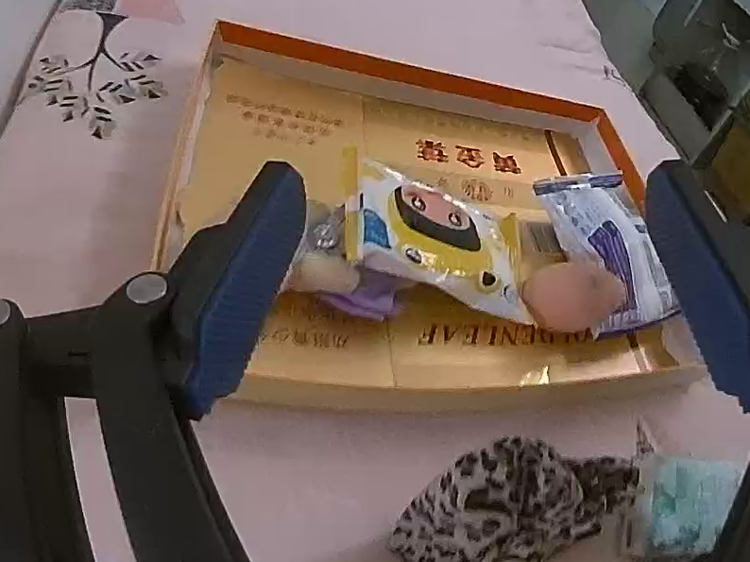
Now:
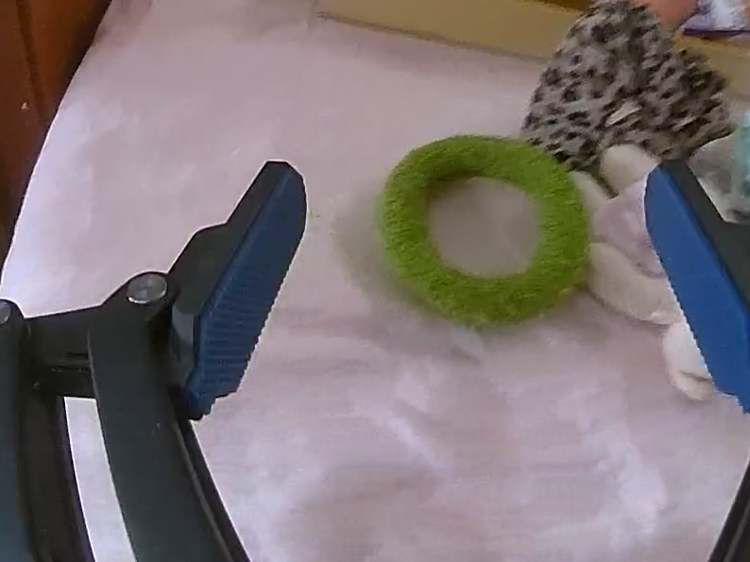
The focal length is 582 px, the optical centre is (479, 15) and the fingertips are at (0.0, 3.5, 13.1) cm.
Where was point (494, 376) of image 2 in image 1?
out of view
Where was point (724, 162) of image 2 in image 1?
[631, 516]
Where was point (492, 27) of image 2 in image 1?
[355, 400]
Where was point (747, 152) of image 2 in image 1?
[658, 513]
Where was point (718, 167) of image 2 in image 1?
[625, 518]
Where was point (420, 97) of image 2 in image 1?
[269, 492]
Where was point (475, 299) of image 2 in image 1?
out of view
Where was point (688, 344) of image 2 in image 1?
out of view
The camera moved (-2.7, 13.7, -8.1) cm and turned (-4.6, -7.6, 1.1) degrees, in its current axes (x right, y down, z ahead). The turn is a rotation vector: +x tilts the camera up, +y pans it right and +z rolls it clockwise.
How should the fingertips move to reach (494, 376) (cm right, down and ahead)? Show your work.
In image 1: out of view, so can't triangulate
Estimated depth ≈ 16.3 cm
Right of the camera ≈ 0.5 cm
Down from the camera ≈ 11.7 cm
From the fingertips = (right, down, depth) − fingertips = (0.5, 11.7, 16.3) − (0.0, 3.5, 13.1) = (0.5, 8.2, 3.2) cm
If I closed now, would that point be between the fingertips? no
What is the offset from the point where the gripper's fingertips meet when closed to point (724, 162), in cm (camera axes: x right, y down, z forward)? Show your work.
In image 1: (631, 516)
Lens distortion: too large to triangulate
Estimated depth ≈ 27.6 cm
Right of the camera ≈ 12.7 cm
Down from the camera ≈ 7.6 cm
From the fingertips = (right, down, depth) − fingertips = (12.7, 7.6, 27.6) − (0.0, 3.5, 13.1) = (12.7, 4.1, 14.5) cm
If I closed now, would that point be between the fingertips? no
